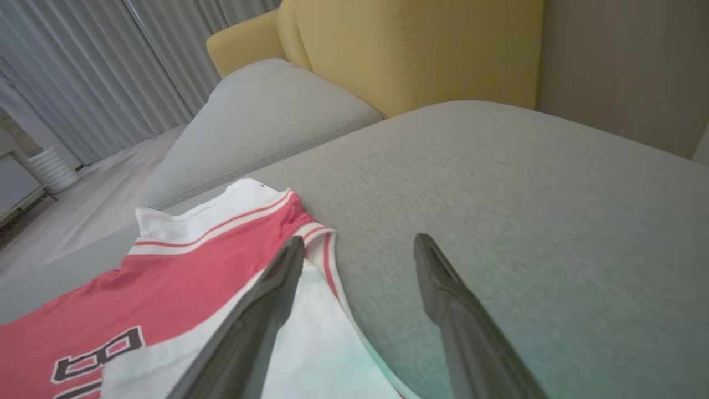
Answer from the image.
For my depth test, please say which of the surface at x=229, y=22 and the surface at x=532, y=197 is the farther object. Format: JSON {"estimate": "surface at x=229, y=22"}
I'm trying to figure out how much farther back the surface at x=599, y=93 is than the surface at x=191, y=305. Any idea (inches)? Format: JSON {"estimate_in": 11.7}
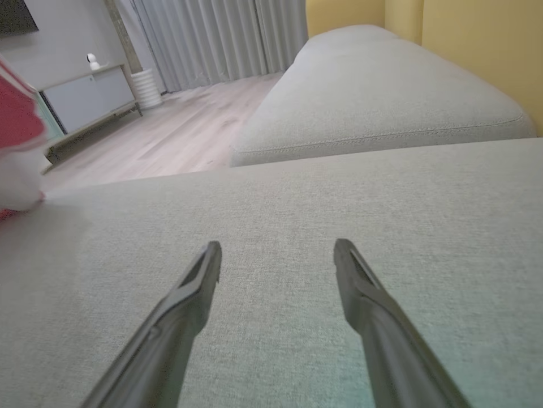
For my depth test, please say which of the surface at x=365, y=296 and the surface at x=219, y=385 is the farther object. Format: JSON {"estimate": "surface at x=219, y=385"}
I'm trying to figure out how much farther back the surface at x=205, y=35 is than the surface at x=222, y=375. Any idea (inches)? Format: JSON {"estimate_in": 129.3}
